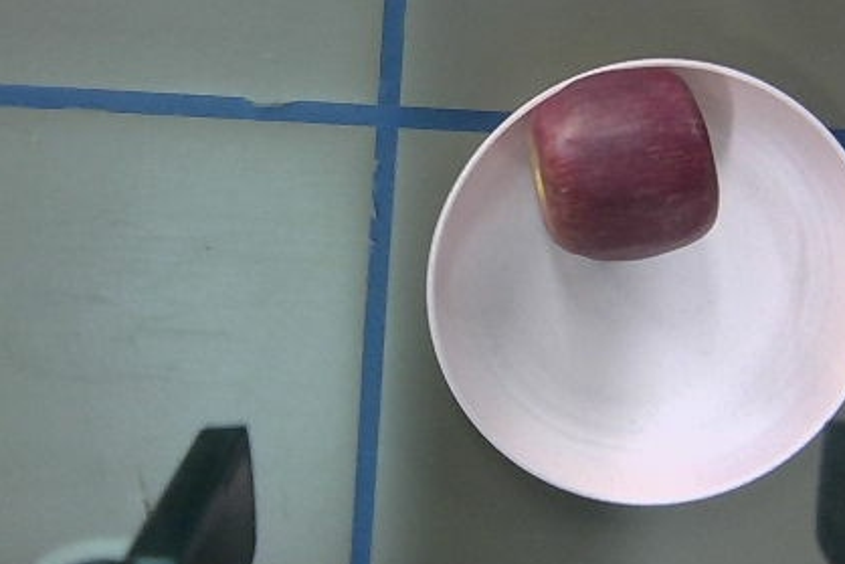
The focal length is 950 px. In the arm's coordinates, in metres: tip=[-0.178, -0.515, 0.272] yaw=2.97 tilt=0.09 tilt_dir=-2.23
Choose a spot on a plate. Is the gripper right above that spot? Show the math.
Plate: pixel (674, 387)
Going straight down, the gripper lands at: (481, 232)
Offset right in the picture ~ 0.088 m
Offset up in the picture ~ -0.075 m
Picture right, in the arm's axes = (cos(yaw), sin(yaw)) = (cos(2.97), sin(2.97)) = (-0.985, 0.171)
Picture up, in the arm's axes = (-sin(yaw), cos(yaw)) = (-0.171, -0.985)
Move = offset right * picture right + offset up * picture up = 0.088 * (-0.985, 0.171) + (-0.075) * (-0.171, -0.985) = (-0.074, 0.089) m
New position = tip + move = (-0.178, -0.515) + (-0.074, 0.089) = (-0.252, -0.426) m
Distance to move = sqrt((-0.074)**2 + 0.089**2) = 0.116 m
Lined up (within 0.02 m)? 0.116 >= 0.02, so no
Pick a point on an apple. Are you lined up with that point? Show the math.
Apple: pixel (625, 166)
Going straight down, the gripper lands at: (481, 232)
Offset right in the picture ~ 0.051 m
Offset up in the picture ~ 0.033 m
Picture right, in the arm's axes = (cos(yaw), sin(yaw)) = (cos(2.97), sin(2.97)) = (-0.985, 0.171)
Picture up, in the arm's axes = (-sin(yaw), cos(yaw)) = (-0.171, -0.985)
Move = offset right * picture right + offset up * picture up = 0.051 * (-0.985, 0.171) + 0.033 * (-0.171, -0.985) = (-0.056, -0.024) m
New position = tip + move = (-0.178, -0.515) + (-0.056, -0.024) = (-0.234, -0.539) m
Distance to move = sqrt((-0.056)**2 + (-0.024)**2) = 0.061 m
Lined up (within 0.02 m)? 0.061 >= 0.02, so no
